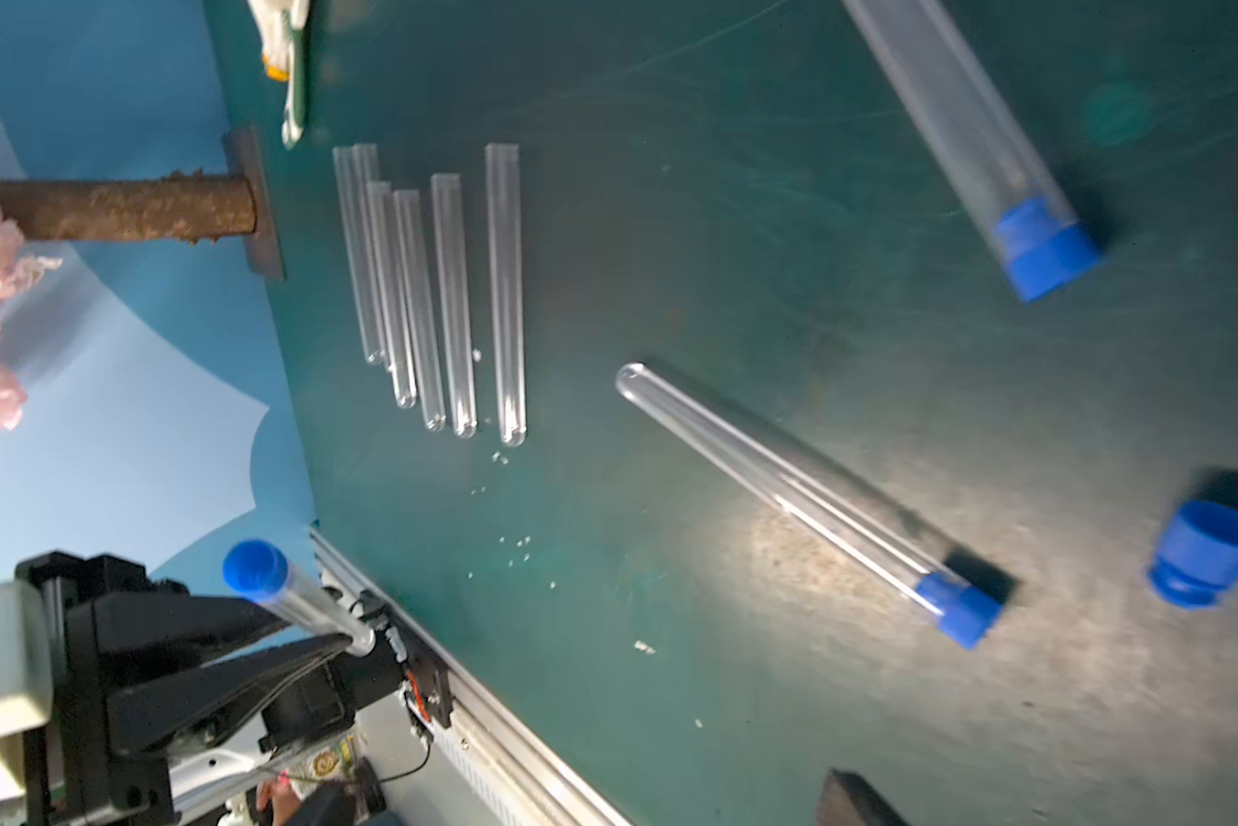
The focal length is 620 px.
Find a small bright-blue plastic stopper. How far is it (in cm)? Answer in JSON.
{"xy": [253, 561], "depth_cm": 24.2}
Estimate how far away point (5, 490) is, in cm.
65.9
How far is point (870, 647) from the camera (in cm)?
21.7
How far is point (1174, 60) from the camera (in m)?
0.13
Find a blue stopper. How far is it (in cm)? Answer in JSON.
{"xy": [1053, 251], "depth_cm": 14.3}
